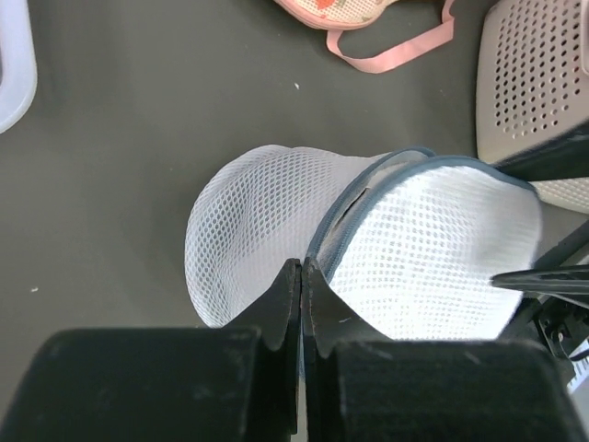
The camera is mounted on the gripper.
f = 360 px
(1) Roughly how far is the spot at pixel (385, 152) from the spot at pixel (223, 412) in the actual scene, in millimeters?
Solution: 374
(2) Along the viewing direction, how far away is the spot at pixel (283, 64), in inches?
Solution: 13.6
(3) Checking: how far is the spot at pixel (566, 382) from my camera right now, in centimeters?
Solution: 44.2
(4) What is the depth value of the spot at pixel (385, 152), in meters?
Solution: 0.380
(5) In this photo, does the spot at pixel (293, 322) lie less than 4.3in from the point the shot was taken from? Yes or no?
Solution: Yes
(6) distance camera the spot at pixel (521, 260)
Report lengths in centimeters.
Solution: 19.5
